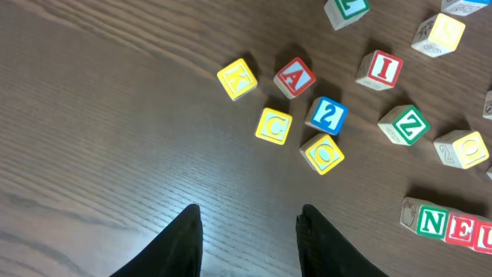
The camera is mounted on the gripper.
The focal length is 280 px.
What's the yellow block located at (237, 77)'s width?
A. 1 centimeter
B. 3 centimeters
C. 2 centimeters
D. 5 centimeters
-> B
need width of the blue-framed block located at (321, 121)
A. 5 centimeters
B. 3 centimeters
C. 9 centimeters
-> B
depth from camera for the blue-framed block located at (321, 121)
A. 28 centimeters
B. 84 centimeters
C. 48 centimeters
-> A
